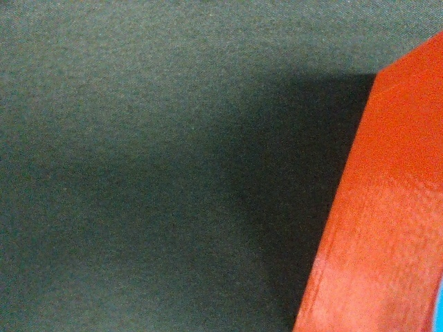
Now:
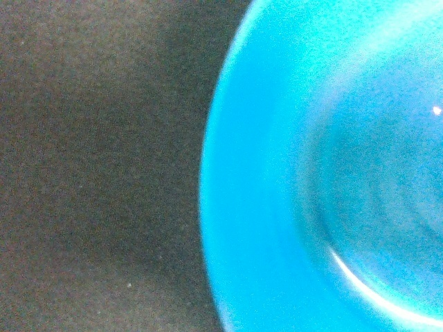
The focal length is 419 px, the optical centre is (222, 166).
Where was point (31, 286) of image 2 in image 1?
out of view
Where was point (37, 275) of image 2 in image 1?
out of view
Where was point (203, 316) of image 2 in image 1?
out of view
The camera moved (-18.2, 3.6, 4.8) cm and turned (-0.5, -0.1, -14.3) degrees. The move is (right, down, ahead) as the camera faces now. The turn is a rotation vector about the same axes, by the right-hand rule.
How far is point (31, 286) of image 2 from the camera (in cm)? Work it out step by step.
In image 1: out of view, so can't triangulate
Estimated depth: about 11.0 cm
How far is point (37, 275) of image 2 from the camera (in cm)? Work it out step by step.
In image 1: out of view, so can't triangulate
Estimated depth: about 11.0 cm
